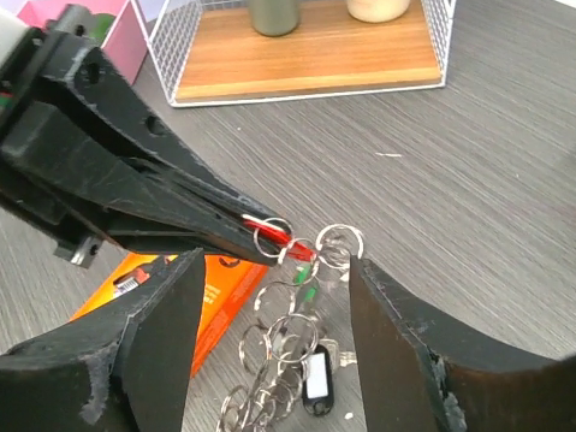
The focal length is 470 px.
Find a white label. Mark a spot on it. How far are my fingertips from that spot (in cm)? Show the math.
Where the fingertips would meet: at (274, 267), depth: about 14.9 cm
White label: at (318, 388), depth: about 31.0 cm
Forward = object depth - fingertip depth = 31.0 - 14.9 = 16.1 cm
Right of the fingertips: about 2.6 cm
Down from the fingertips: about 9.9 cm
Total distance = sqrt(forward^2 + right^2 + down^2) = sqrt(16.1^2 + 2.6^2 + 9.9^2) = 19.1 cm
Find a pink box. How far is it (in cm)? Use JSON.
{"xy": [125, 47], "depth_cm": 54.8}
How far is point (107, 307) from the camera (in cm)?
9.8
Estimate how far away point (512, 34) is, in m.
0.533
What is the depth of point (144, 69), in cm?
58.7
